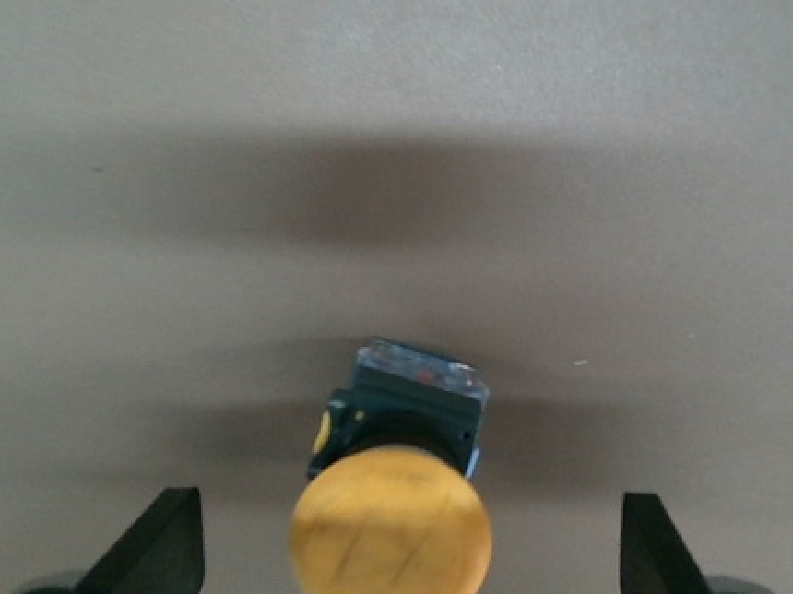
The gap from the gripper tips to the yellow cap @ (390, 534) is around 1.3 in.
